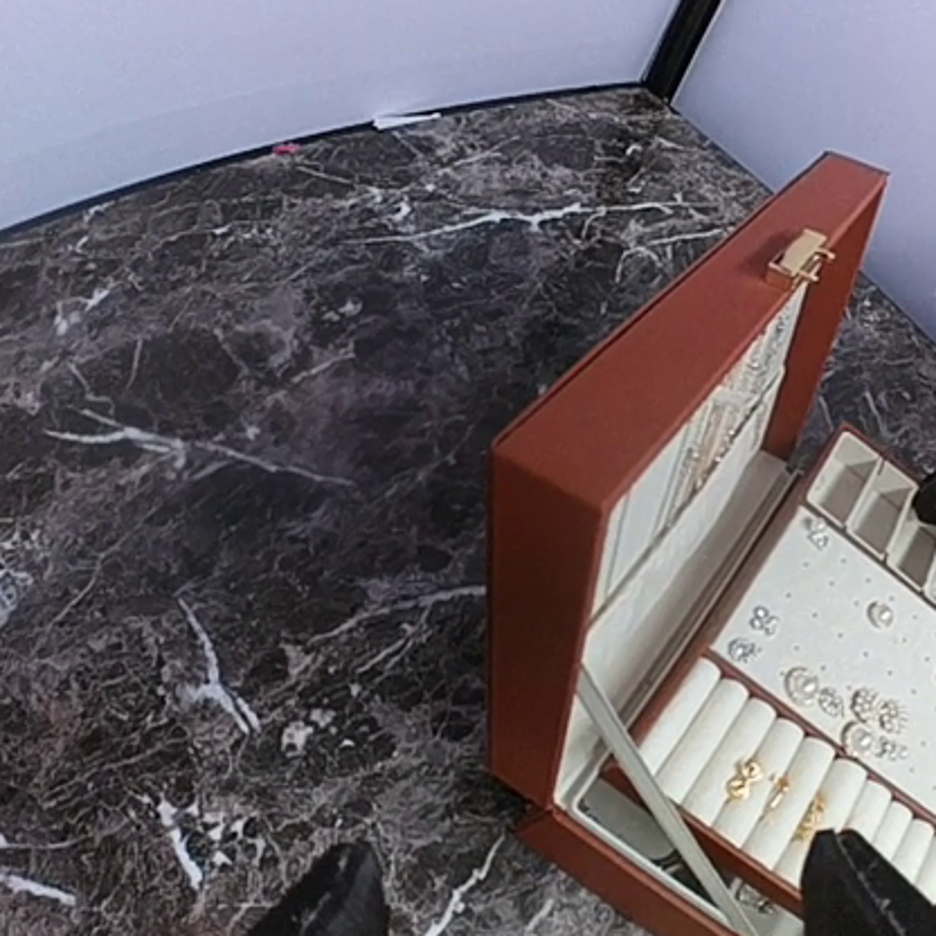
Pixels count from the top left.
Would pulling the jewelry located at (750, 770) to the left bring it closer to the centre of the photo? yes
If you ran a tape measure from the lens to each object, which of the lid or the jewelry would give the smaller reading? the lid
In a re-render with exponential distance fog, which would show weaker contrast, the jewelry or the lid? the jewelry
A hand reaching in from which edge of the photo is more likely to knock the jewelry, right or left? right
